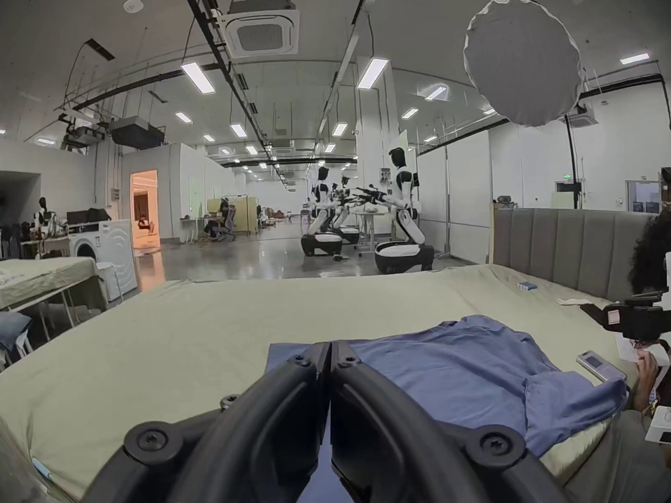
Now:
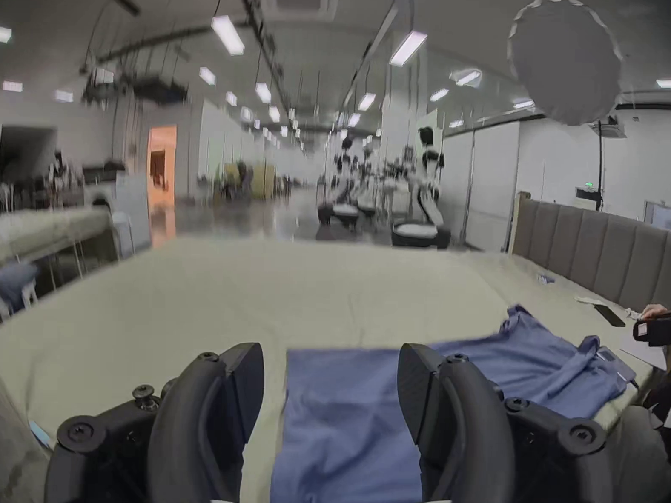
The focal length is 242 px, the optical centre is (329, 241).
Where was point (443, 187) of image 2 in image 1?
[423, 203]
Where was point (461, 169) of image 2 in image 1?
[438, 183]
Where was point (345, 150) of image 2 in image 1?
[322, 180]
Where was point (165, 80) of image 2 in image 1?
[142, 123]
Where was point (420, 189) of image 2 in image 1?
[398, 210]
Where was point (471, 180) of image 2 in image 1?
[448, 193]
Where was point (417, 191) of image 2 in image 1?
[396, 212]
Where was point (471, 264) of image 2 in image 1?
[448, 281]
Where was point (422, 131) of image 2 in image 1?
[393, 153]
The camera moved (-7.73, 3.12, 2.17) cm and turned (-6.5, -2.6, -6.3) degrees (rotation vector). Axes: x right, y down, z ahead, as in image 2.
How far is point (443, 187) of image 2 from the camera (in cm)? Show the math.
Match in image 1: (423, 203)
Lens distortion: too large to triangulate
Estimated depth: about 412.4 cm
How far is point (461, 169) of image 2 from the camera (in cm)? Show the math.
Match in image 1: (438, 183)
Lens distortion: too large to triangulate
Estimated depth: about 353.4 cm
